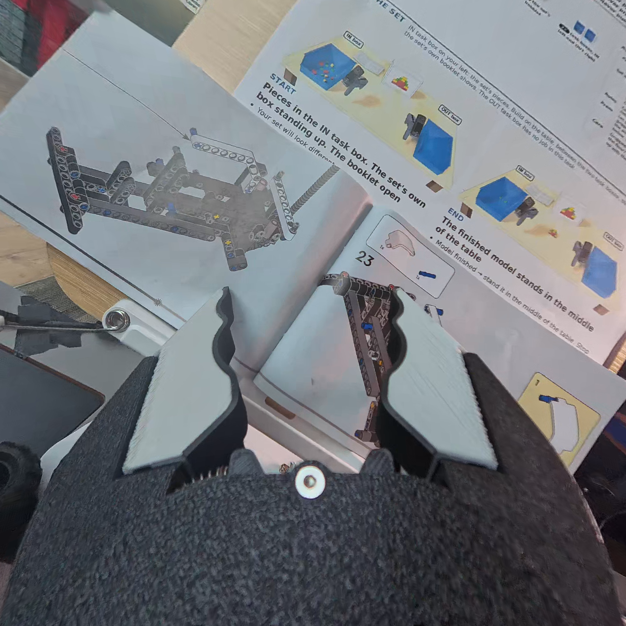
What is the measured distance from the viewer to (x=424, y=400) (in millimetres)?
73

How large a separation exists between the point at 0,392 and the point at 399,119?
360 mm

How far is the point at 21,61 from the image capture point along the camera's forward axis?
3099 mm

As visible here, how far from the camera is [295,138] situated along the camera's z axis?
0.493ft

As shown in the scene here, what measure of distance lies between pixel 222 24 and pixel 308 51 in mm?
51

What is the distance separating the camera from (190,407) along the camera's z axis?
71 millimetres

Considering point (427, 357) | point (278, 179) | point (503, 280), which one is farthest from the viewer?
point (503, 280)

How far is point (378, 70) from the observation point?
0.511ft

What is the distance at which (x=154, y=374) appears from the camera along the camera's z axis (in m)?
0.08

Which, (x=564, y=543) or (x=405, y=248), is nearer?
(x=564, y=543)

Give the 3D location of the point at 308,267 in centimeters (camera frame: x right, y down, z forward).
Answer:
(-0.2, -2.5, 14.7)

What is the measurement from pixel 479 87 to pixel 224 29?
0.506 feet

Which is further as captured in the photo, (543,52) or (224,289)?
(543,52)

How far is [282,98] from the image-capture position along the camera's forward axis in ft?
0.49

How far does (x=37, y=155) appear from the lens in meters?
0.14

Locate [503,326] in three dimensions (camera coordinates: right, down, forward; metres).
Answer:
(0.123, 0.009, 0.170)

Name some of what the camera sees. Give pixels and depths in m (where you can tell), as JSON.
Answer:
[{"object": "printed task sheet", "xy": [457, 142], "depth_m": 0.159}, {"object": "wooden table", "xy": [20, 250], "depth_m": 1.163}, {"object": "metal ring", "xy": [116, 320]}, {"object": "booklet", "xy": [169, 189], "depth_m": 0.145}]

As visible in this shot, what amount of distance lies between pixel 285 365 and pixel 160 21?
415.3cm
